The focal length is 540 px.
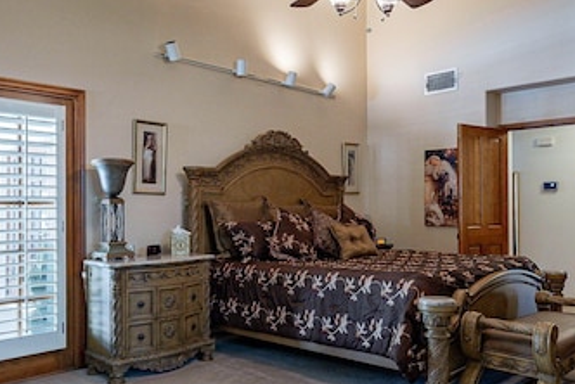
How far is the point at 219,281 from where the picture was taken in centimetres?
481

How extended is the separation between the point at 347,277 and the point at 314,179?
264 centimetres

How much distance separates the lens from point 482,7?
20.3ft

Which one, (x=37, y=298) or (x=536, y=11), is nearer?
(x=37, y=298)

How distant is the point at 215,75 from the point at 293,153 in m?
1.23

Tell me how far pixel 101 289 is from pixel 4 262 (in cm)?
69

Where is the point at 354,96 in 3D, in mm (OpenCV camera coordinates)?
(879, -1254, 7122)

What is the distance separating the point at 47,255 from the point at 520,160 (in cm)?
655

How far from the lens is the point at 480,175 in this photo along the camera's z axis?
599 centimetres

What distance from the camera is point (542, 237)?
7.67 metres

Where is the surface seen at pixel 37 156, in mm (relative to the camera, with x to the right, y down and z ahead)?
(-1874, -265, 4140)

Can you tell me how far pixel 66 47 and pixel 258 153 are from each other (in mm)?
2147

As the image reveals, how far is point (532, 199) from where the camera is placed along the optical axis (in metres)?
7.81

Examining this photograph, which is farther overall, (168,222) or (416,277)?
(168,222)

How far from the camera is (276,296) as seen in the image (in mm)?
4278

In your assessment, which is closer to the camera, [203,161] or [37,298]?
[37,298]

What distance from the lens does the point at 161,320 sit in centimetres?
421

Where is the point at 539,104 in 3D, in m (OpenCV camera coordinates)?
(2.81, -0.97, 6.01)

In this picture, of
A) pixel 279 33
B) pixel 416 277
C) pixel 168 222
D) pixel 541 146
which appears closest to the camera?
pixel 416 277

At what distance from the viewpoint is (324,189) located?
255 inches

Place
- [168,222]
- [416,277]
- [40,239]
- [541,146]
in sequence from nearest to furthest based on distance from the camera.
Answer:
[416,277] < [40,239] < [168,222] < [541,146]

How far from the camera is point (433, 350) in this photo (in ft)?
10.7

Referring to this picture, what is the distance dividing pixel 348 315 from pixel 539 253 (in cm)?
509
